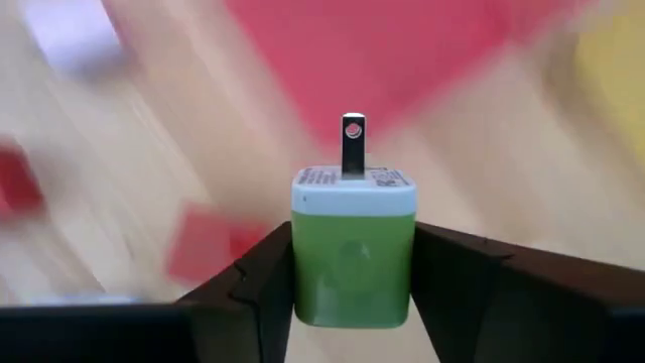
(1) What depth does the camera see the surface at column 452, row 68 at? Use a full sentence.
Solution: The distance from the camera to the surface at column 452, row 68 is 9.3 inches.
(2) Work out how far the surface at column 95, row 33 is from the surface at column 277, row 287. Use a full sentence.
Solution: From the surface at column 95, row 33 to the surface at column 277, row 287 it is 8.3 inches.
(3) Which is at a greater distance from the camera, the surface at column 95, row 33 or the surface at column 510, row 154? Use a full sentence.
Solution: For the surface at column 95, row 33 versus the surface at column 510, row 154, the deeper object is the surface at column 510, row 154.
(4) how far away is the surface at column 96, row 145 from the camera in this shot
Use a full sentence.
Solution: From where the picture was taken, the surface at column 96, row 145 is about 8.7 inches away.
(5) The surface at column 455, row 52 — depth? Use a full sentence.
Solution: The surface at column 455, row 52 lies at roughly 9.3 inches from the camera.
